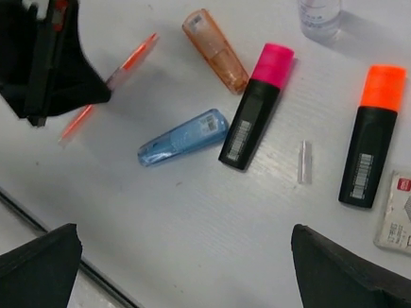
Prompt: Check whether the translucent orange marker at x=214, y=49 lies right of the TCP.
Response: yes

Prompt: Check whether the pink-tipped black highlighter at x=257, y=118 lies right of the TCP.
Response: yes

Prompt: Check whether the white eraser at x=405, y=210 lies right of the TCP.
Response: yes

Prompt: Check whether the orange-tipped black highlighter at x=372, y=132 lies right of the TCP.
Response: yes

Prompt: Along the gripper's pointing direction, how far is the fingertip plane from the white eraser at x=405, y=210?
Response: 6.9cm.

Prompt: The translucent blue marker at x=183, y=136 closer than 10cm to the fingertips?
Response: no

